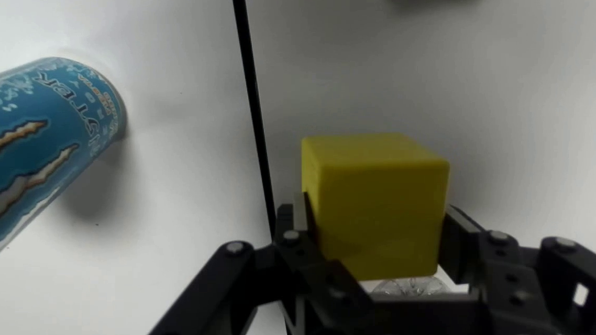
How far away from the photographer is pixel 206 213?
285 mm

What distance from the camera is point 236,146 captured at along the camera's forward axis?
0.26 m

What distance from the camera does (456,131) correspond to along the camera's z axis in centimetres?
25.3

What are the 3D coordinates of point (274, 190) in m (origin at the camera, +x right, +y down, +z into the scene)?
(-0.018, 0.017, 0.274)

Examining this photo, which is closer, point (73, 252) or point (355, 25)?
point (355, 25)

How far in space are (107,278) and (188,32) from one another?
23.3cm

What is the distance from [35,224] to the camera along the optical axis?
28.8 cm

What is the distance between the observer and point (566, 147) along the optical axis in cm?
26.1

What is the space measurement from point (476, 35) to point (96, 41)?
0.23m

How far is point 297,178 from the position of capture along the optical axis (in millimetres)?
270

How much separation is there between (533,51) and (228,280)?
0.23 metres

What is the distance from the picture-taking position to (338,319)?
3.15 inches

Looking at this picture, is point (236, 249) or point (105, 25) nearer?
point (236, 249)

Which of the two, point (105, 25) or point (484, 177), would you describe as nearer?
point (105, 25)

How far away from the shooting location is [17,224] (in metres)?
0.15

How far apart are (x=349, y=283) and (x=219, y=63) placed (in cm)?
17.7

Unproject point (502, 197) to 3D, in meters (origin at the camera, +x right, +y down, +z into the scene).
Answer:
(0.160, 0.024, 0.282)
